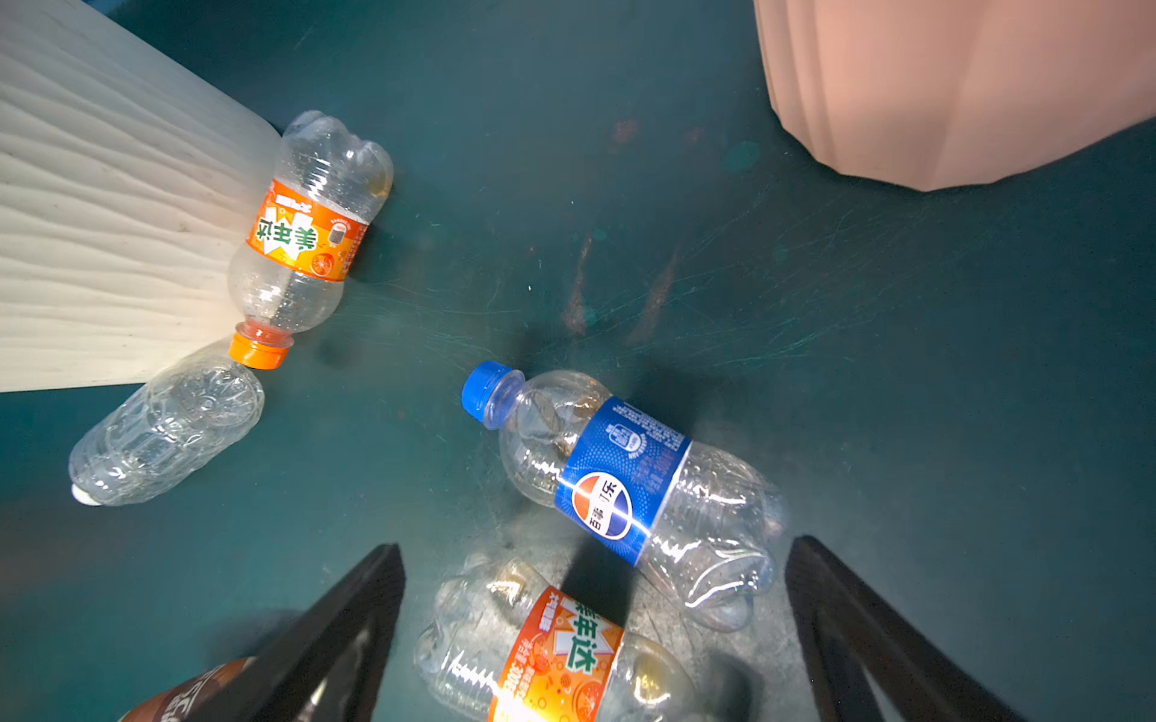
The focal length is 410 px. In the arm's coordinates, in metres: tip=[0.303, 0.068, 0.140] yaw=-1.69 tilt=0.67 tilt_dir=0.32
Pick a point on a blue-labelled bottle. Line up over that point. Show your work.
Blue-labelled bottle: at (668, 497)
Spot straight below the gripper: (633, 489)
Error right in the picture ≈ 0.013 m
Error up in the picture ≈ -0.002 m
Picture right, in the arm's axes = (cos(yaw), sin(yaw)) = (cos(-1.69), sin(-1.69)) = (-0.119, -0.993)
Picture up, in the arm's axes = (-sin(yaw), cos(yaw)) = (0.993, -0.119)
Move = error right × picture right + error up × picture up = 0.013 × (-0.119, -0.993) + (-0.002) × (0.993, -0.119) = (-0.004, -0.013) m
Target = tip + move = (0.303, 0.068) + (-0.004, -0.013) = (0.299, 0.055) m
Length of the move = √((-0.004)² + (-0.013)²) = 0.014 m
Already lined up (within 0.02 m)? 0.014 < 0.02, so yes
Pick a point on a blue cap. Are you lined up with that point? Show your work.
Blue cap: at (479, 387)
Spot straight below the gripper: (633, 489)
Error right in the picture ≈ -0.081 m
Error up in the picture ≈ 0.039 m
Picture right, in the arm's axes = (cos(yaw), sin(yaw)) = (cos(-1.69), sin(-1.69)) = (-0.119, -0.993)
Picture up, in the arm's axes = (-sin(yaw), cos(yaw)) = (0.993, -0.119)
Move = error right × picture right + error up × picture up = -0.081 × (-0.119, -0.993) + 0.039 × (0.993, -0.119) = (0.048, 0.076) m
Target = tip + move = (0.303, 0.068) + (0.048, 0.076) = (0.351, 0.144) m
Length of the move = √(0.048² + 0.076²) = 0.090 m
Lined up (within 0.02 m)? 0.090 ≥ 0.02, so no
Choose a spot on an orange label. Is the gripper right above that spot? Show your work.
Orange label: at (560, 663)
Spot straight below the gripper: (633, 489)
Error right in the picture ≈ -0.033 m
Error up in the picture ≈ -0.069 m
Picture right, in the arm's axes = (cos(yaw), sin(yaw)) = (cos(-1.69), sin(-1.69)) = (-0.119, -0.993)
Picture up, in the arm's axes = (-sin(yaw), cos(yaw)) = (0.993, -0.119)
Move = error right × picture right + error up × picture up = -0.033 × (-0.119, -0.993) + (-0.069) × (0.993, -0.119) = (-0.065, 0.041) m
Target = tip + move = (0.303, 0.068) + (-0.065, 0.041) = (0.238, 0.109) m
Length of the move = √((-0.065)² + 0.041²) = 0.077 m
Lined up (within 0.02 m)? 0.077 ≥ 0.02, so no
